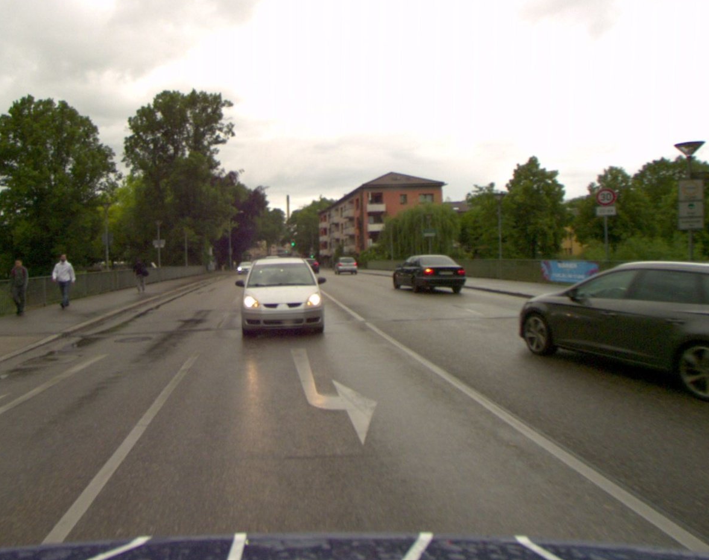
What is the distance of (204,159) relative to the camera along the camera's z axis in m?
56.7

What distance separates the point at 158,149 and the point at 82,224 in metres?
13.6

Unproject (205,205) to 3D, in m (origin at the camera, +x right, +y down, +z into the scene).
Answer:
(-17.26, -8.44, 59.81)

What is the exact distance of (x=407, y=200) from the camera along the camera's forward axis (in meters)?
81.3

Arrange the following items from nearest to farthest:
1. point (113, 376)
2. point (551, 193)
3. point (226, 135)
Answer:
point (113, 376) → point (226, 135) → point (551, 193)

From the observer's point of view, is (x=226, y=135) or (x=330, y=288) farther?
(x=226, y=135)

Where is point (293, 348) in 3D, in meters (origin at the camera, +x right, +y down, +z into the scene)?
(-1.22, 1.27, 10.22)

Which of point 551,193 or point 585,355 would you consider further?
point 551,193

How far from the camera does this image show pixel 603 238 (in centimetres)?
7535

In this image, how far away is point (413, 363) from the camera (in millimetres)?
8654

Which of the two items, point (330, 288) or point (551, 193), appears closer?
point (330, 288)

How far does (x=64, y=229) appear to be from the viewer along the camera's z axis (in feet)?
185

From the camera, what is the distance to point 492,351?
32.2ft

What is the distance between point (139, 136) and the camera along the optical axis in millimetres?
58518

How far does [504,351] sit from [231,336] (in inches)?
205

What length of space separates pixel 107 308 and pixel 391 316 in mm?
9051

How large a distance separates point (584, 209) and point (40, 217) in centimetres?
6515

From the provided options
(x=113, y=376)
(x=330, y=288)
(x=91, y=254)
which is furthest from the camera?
(x=91, y=254)

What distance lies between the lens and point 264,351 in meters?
11.1

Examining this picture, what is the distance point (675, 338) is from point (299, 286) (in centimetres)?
716

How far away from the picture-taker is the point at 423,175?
83243 mm

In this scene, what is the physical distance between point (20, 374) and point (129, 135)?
5638cm

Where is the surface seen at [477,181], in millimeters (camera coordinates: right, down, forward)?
(13624, -11876, 69961)
